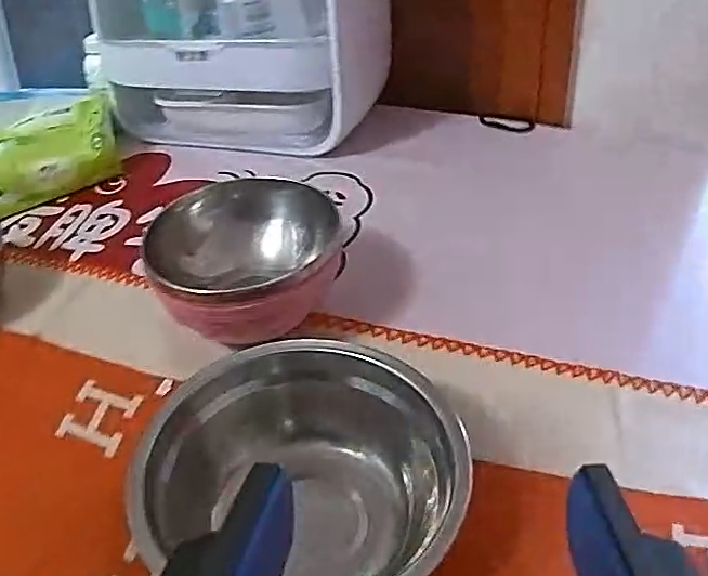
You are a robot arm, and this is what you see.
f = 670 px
Prompt: Which of pixel (625, 383) and pixel (429, 109) is at the front, depth-wise?
A: pixel (625, 383)
B: pixel (429, 109)
Response: A: pixel (625, 383)

Prompt: Please tell me whether pixel (433, 28) or pixel (339, 331) is farther from the camera.
A: pixel (339, 331)
B: pixel (433, 28)
Response: B: pixel (433, 28)

Prompt: ok so pixel (559, 362) and pixel (485, 170), which one is further away from the camera in this shot
A: pixel (485, 170)
B: pixel (559, 362)
Response: A: pixel (485, 170)

Prompt: how far away is pixel (494, 372) from the camera in this shot
A: 10 centimeters
B: 37 centimeters
C: 19 centimeters
Response: B: 37 centimeters

Prompt: In the actual world, pixel (433, 28) is how far from pixel (429, 109)?
A: 14 centimeters
B: 9 centimeters
Response: B: 9 centimeters

